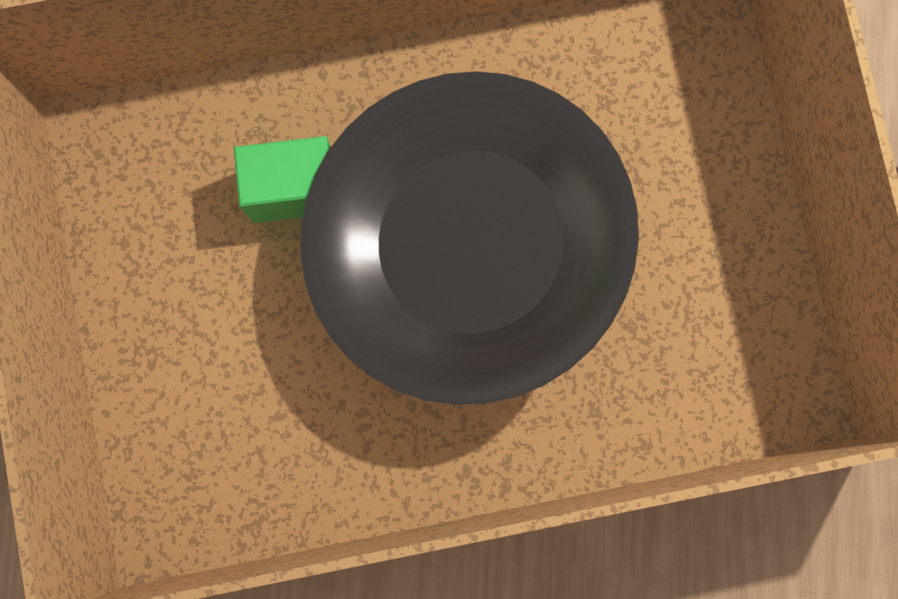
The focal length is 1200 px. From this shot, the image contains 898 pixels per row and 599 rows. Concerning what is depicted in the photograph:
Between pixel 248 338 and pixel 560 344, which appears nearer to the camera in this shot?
pixel 560 344

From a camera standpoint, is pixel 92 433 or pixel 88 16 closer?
pixel 88 16

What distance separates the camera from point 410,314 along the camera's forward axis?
565mm

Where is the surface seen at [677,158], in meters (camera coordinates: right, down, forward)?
(0.118, -0.072, 0.617)

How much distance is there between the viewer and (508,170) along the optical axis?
57.0 centimetres

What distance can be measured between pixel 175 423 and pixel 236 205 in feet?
0.38

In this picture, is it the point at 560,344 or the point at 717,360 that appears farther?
the point at 717,360

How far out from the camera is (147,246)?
2.006 feet

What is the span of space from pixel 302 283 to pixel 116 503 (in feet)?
0.47

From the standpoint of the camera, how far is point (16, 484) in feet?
1.58

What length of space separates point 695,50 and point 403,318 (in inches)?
8.40

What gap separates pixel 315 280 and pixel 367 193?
5.0cm

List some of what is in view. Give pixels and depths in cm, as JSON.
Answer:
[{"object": "plate", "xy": [469, 238], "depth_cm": 56.7}]

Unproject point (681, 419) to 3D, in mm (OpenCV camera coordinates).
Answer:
(116, 60, 600)

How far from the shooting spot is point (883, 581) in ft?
1.95

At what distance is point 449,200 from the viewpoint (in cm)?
57.2

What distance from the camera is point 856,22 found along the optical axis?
19.89 inches

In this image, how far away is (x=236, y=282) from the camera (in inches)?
23.98
